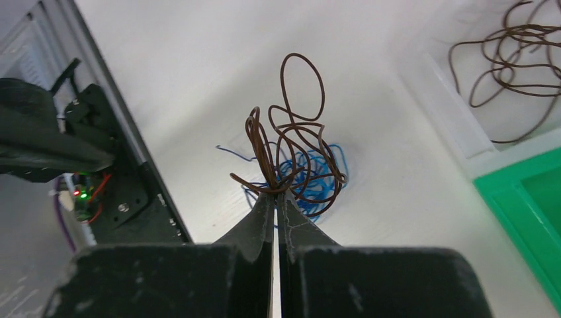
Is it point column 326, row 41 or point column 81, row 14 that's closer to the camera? point column 326, row 41
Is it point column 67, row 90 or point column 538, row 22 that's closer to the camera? point column 538, row 22
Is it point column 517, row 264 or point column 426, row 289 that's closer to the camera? point column 426, row 289
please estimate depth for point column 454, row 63 258 millimetres
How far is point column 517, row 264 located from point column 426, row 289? 276 millimetres
